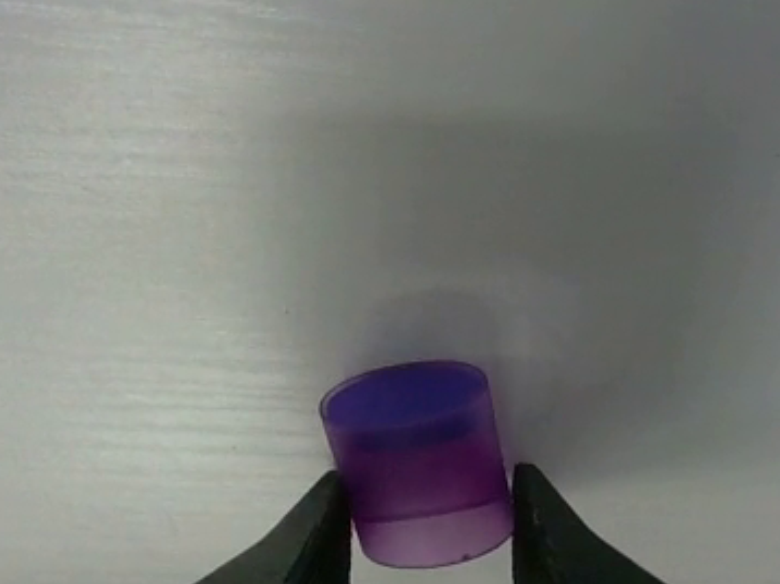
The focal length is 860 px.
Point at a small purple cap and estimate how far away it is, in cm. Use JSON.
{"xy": [410, 428], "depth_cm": 13.0}
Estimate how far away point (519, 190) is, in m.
0.119
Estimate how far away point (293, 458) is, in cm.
14.9
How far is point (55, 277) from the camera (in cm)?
12.6
